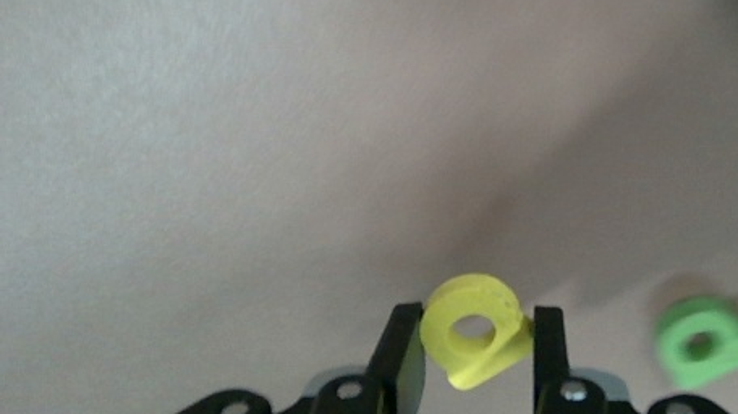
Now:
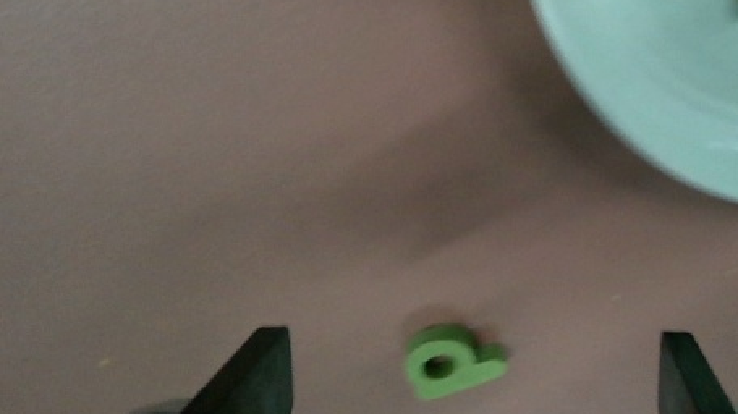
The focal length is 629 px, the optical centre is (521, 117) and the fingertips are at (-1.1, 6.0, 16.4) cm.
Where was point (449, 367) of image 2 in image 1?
[711, 345]
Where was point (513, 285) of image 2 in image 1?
out of view
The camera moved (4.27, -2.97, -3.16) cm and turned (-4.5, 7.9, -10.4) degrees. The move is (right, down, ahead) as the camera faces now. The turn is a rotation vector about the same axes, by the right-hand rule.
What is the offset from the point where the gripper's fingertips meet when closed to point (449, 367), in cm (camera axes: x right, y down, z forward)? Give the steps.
Match in image 1: (711, 345)
Lens distortion: small
With the camera's turn undone = (711, 345) rotated by (4.5, -7.9, 10.4) degrees = (579, 307)
Parallax in x = 579 - 449 = 130 px
Pixels from centre = 579 - 521 = 58 px
Depth = (focal length * move right - pixels from centre * move ahead) / parallax = (629 * 4.27 - 58 * (-3.16)) / 130 = (2685.83 - (-183.28)) / 130 = 2869.11 / 130 = 22.1 cm
Right of the camera = (x - centre x) * depth / focal length = (449 - 521) * 22.1 / 629 = -2.5 cm
Down from the camera = (y - centre y) * depth / focal length = (367 - 117) * 22.1 / 629 = 8.8 cm
Offset = (right, down, depth) - fingertips = (-2.5, 8.8, 22.1) - (-1.1, 6.0, 16.4) = (-1.4, 2.8, 5.7) cm
Would closing now pinch that exact spot? no
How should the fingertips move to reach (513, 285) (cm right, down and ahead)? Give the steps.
Match in image 1: out of view, so can't triangulate
Depth ~ 21.5 cm
Right of the camera = (x - centre x) * depth / focal length = (513 - 521) * 21.5 / 629 = -0.3 cm
Down from the camera = (y - centre y) * depth / focal length = (285 - 117) * 21.5 / 629 = 5.7 cm
Offset = (right, down, depth) - fingertips = (-0.3, 5.7, 21.5) - (-1.1, 6.0, 16.4) = (0.8, -0.3, 5.1) cm
Would closing now pinch that exact spot? no
